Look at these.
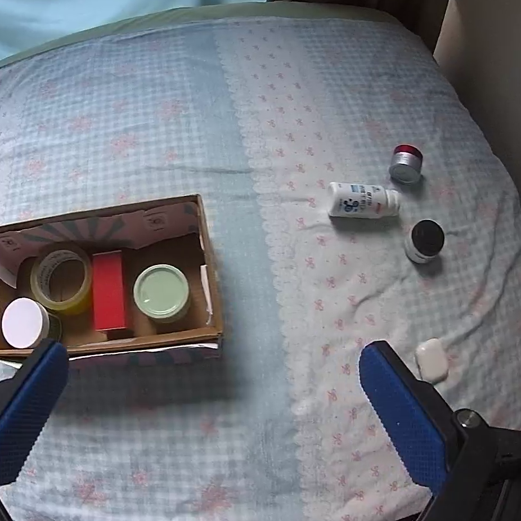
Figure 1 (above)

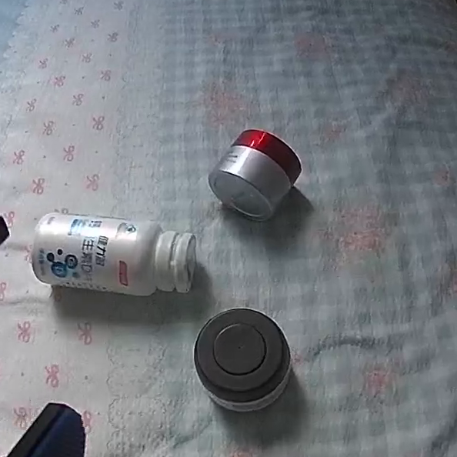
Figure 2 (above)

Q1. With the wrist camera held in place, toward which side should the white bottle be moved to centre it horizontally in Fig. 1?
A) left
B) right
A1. A)

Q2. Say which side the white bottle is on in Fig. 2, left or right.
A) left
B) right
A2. A)

